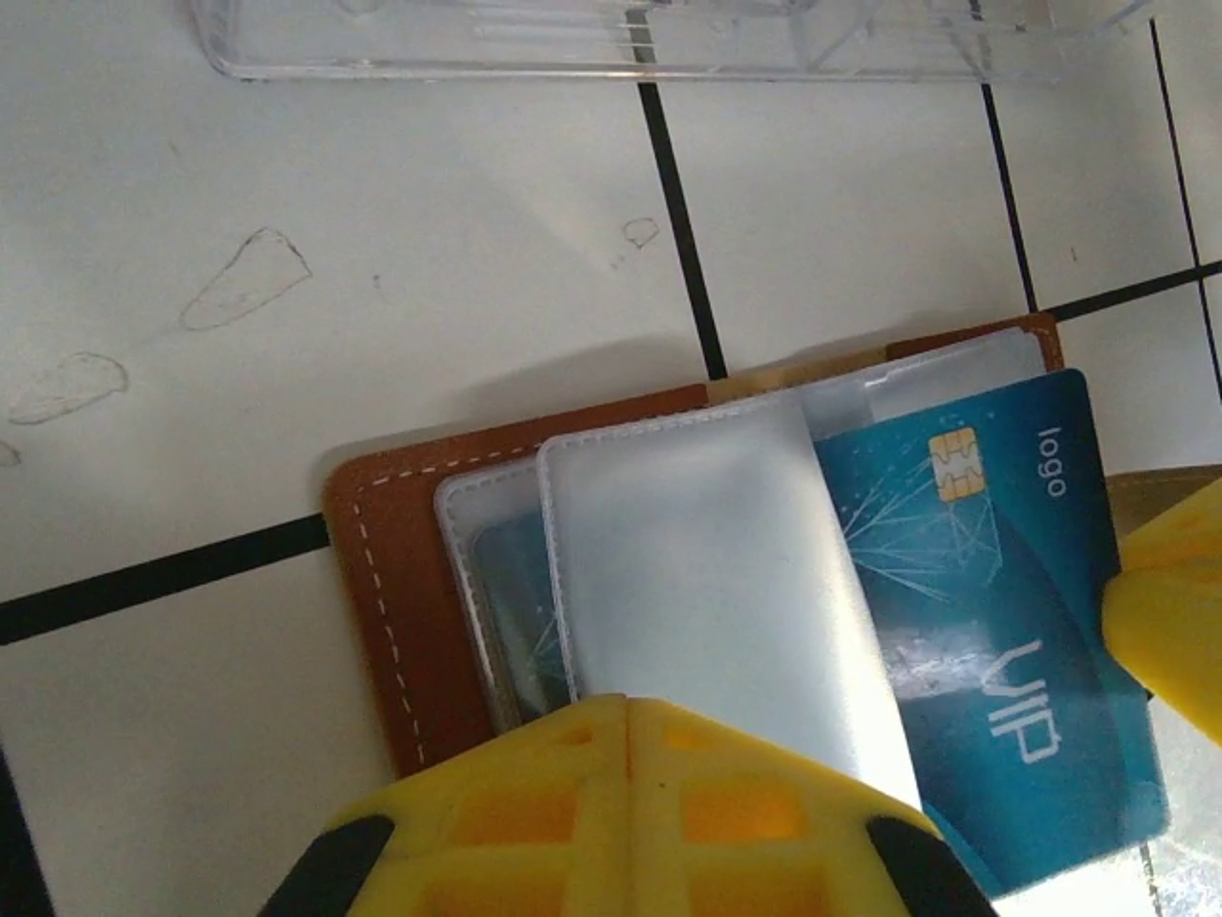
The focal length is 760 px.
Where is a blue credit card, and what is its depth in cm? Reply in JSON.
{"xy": [974, 575], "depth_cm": 12.3}
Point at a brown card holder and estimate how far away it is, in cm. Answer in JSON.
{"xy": [392, 595], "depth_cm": 8.8}
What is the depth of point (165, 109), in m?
0.081
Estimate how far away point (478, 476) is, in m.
0.095
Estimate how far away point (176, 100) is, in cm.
8.2
